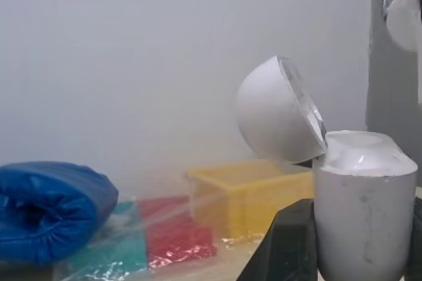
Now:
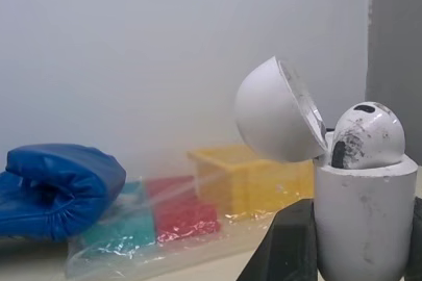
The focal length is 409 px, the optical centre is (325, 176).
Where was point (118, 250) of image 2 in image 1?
[106, 276]
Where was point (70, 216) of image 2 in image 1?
[56, 240]
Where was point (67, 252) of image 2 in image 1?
[51, 278]
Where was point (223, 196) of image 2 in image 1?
[219, 218]
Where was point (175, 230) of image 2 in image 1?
[168, 255]
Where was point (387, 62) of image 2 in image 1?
[386, 84]
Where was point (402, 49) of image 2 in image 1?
[402, 71]
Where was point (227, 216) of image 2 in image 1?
[224, 241]
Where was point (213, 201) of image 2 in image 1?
[209, 224]
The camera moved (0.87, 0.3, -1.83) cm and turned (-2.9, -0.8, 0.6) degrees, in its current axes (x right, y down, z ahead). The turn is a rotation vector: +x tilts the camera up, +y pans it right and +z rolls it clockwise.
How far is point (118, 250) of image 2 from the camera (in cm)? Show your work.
Match in image 1: (106, 276)
Lens distortion: small
Without the rotation = (106, 276) rotated by (2.9, 0.8, -0.6) degrees = (117, 256)
Shift in y = 256 - 250 = 6 px, too small to triangulate
Depth by eye: about 41.2 cm
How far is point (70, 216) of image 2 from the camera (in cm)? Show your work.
Match in image 1: (56, 240)
Lens distortion: small
Without the rotation = (56, 240) rotated by (2.9, 0.8, -0.6) degrees = (66, 221)
Shift in y = 221 - 216 = 5 px, too small to triangulate
Depth by eye: about 41.2 cm
